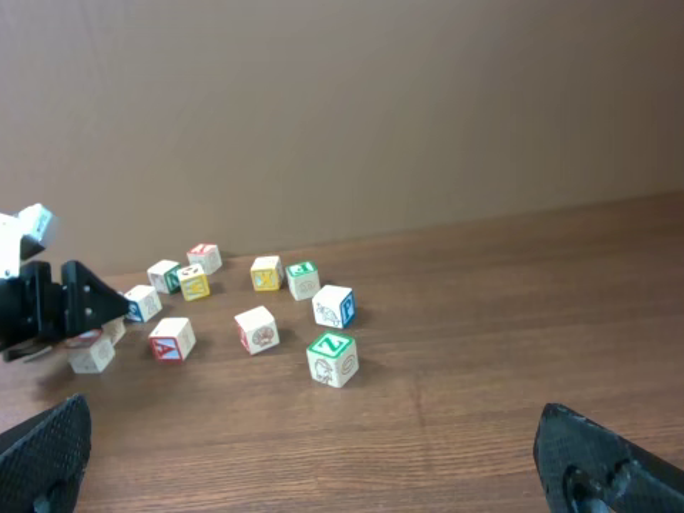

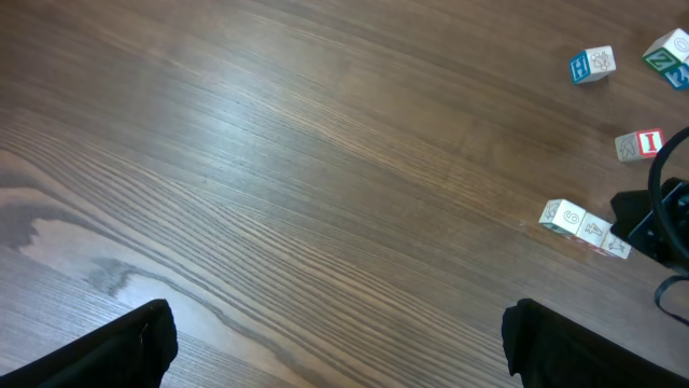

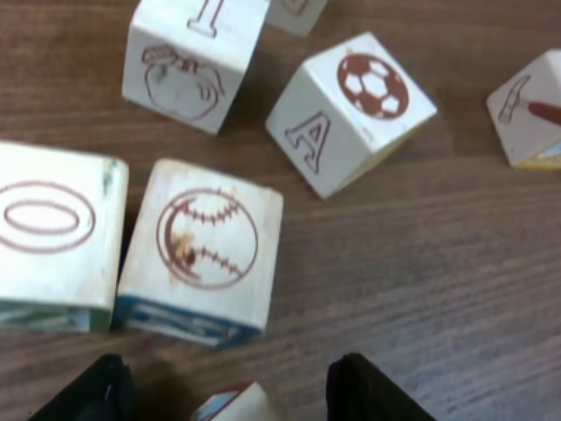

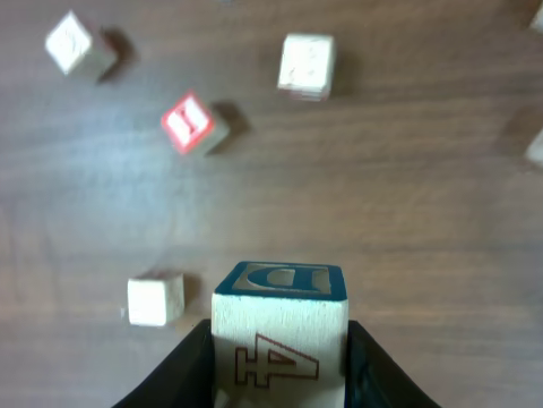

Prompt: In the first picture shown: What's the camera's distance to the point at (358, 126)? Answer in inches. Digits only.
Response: 22.6

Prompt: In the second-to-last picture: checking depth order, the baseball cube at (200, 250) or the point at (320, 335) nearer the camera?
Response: baseball cube at (200, 250)

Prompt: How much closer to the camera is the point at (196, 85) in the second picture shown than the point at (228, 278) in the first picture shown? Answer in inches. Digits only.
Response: 6.0

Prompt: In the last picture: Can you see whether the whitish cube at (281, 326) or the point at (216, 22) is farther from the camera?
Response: point at (216, 22)

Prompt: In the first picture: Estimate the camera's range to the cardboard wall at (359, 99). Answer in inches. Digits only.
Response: 22.0

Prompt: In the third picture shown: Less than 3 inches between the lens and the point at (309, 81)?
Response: Nope

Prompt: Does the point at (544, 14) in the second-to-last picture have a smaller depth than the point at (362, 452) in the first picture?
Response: Yep

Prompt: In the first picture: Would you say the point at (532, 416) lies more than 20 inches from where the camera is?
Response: Nope

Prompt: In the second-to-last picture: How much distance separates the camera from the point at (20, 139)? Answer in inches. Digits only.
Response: 4.6

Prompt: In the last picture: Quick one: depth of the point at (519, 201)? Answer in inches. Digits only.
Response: 9.2

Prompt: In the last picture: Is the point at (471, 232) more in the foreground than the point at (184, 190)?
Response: Yep

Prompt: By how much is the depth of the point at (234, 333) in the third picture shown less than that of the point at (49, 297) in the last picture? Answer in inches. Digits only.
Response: 8.6

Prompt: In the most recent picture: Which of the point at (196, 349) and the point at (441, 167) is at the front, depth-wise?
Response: point at (196, 349)

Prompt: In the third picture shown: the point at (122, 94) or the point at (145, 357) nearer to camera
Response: point at (145, 357)

